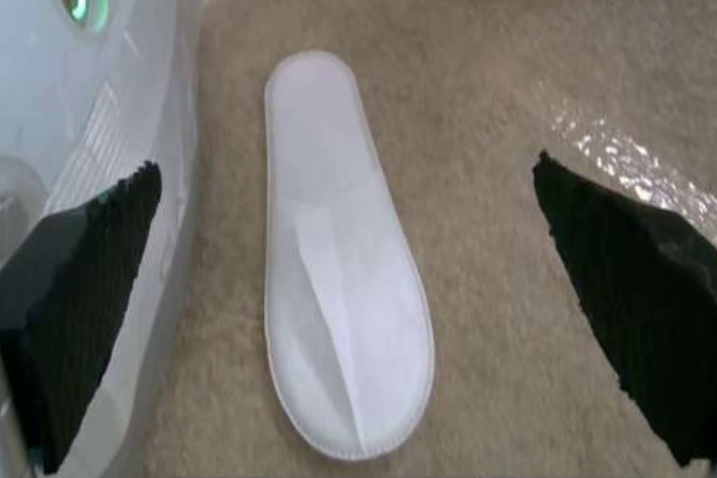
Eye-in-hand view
Find the true width of the slipper located at (349,330).
Options: 67 mm | 102 mm
Answer: 102 mm
I want to know how far the slipper located at (349,330) is from the camera.
Options: 464 mm | 299 mm | 193 mm | 125 mm
Answer: 299 mm
